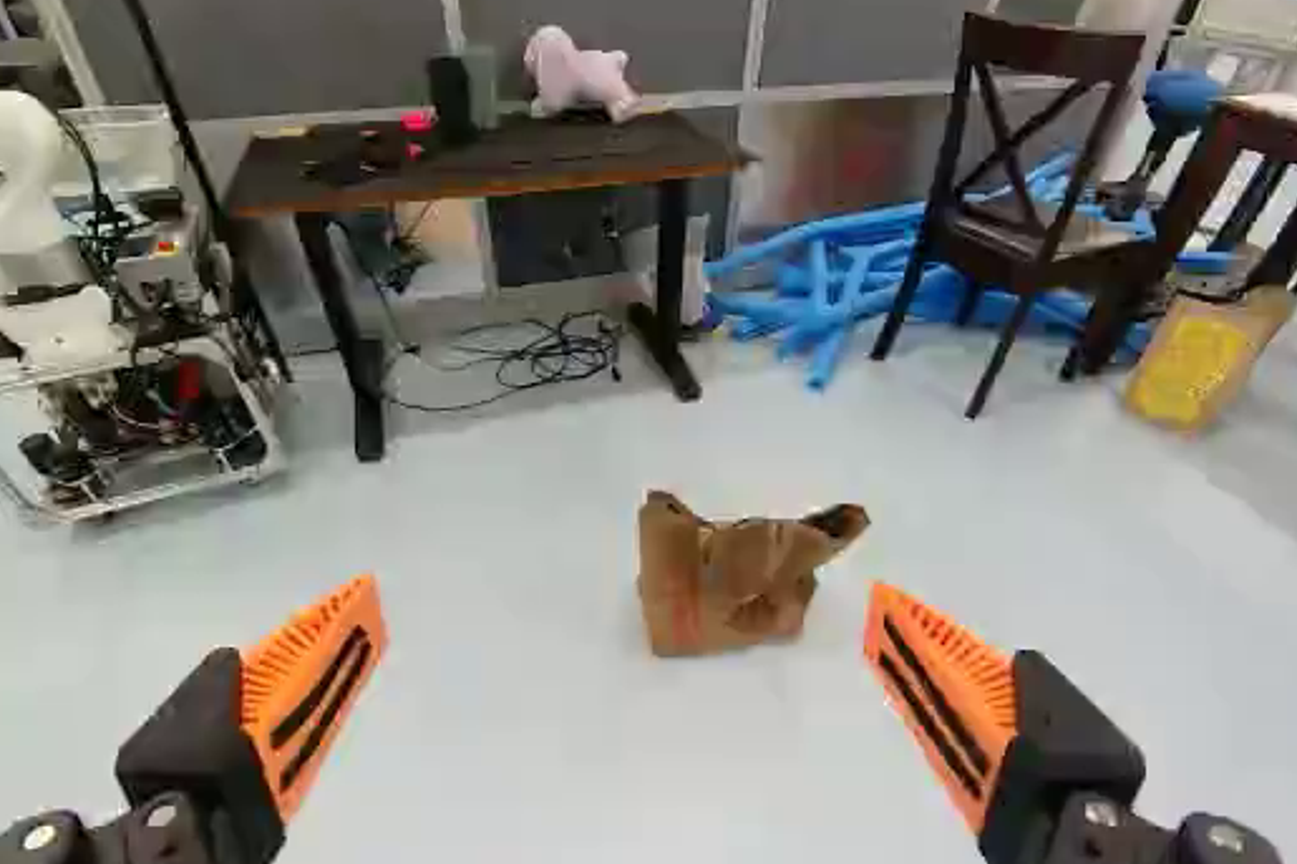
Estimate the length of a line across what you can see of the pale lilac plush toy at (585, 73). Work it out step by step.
True span ≈ 23.7 cm
Edge pixels: (529, 70), (622, 76)
Apparent span = √((622 − 529)² + (76 − 70)²) = 93 px
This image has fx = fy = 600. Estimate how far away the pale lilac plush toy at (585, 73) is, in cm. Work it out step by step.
Depth = focal length × true span / apparent span = 600 × 23.7 / 93 = 152.9 cm
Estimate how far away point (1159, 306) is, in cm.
185.6
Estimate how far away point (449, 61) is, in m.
1.283
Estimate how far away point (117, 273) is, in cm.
107.1
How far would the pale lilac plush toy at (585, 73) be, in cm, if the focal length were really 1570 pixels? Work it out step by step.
Depth = focal length × true span / apparent span = 1570 × 23.7 / 93 = 400.1 cm
